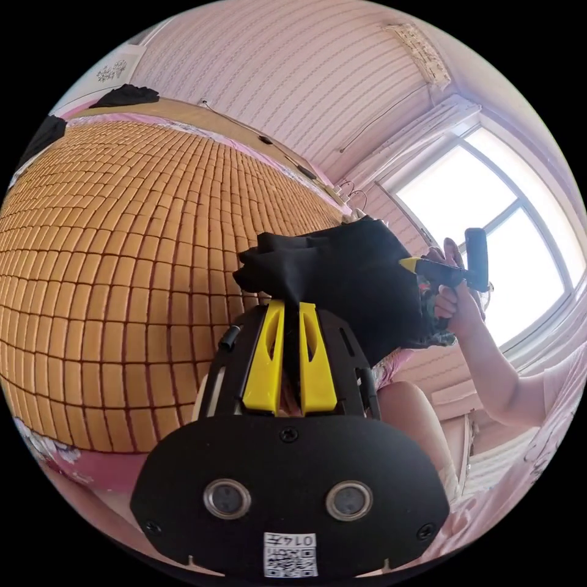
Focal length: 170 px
> distance pixel column 338, row 156 and pixel column 425, row 353
Options: 3777 mm | 2447 mm
2447 mm
> Range to pixel column 403, row 403?
Options: 191 mm | 606 mm | 340 mm | 1079 mm
340 mm
> Quick check: how far is pixel column 403, row 403 from pixel column 258, row 313?
Options: 460 mm | 272 mm | 161 mm
460 mm
> Who's closer to the camera, pixel column 425, row 353 or pixel column 307, row 199?
Options: pixel column 425, row 353 | pixel column 307, row 199
pixel column 307, row 199
